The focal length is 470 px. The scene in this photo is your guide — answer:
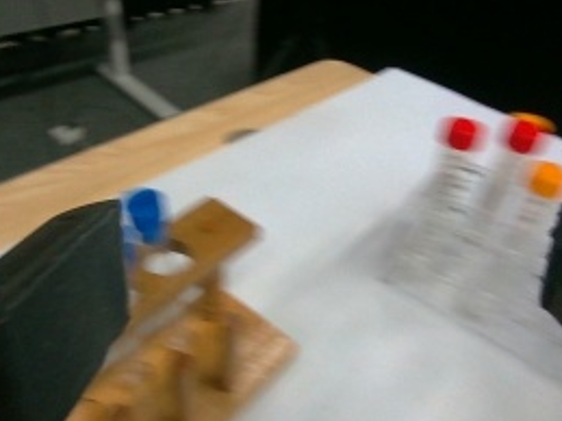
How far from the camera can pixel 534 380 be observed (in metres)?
0.28

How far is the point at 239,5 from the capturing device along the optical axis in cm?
257.9

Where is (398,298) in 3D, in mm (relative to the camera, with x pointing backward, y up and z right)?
(-321, -60, 80)

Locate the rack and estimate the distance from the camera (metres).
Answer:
(194, 337), 0.266 metres

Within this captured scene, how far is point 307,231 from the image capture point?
36.5 cm

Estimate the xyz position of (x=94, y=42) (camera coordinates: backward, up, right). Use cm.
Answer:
(-203.9, 72.7, -80.5)

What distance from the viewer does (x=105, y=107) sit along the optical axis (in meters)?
1.65

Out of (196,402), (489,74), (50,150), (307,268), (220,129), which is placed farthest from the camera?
(50,150)

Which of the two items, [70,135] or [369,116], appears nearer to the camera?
[369,116]

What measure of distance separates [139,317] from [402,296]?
7.57 inches

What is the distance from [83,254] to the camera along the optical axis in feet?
0.25

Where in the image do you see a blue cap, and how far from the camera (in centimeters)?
[146,213], 18.6 centimeters

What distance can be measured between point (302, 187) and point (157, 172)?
5.33 inches

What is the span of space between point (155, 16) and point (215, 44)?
396 mm

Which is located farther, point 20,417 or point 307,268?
point 307,268

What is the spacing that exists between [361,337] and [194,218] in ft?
0.44

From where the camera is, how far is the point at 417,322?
308 mm

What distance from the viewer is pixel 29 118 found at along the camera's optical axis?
5.141 feet

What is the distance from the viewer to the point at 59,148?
57.06 inches
